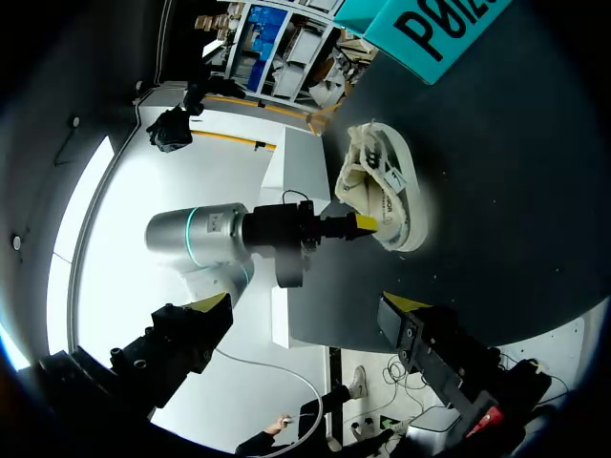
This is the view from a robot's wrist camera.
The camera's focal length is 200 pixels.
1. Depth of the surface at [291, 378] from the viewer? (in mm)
roughly 1351 mm
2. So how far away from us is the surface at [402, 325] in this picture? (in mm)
roughly 75 mm
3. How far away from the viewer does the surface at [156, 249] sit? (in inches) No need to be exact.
roughly 10 in
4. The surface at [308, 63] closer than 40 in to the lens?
no
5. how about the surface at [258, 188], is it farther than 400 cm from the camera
no
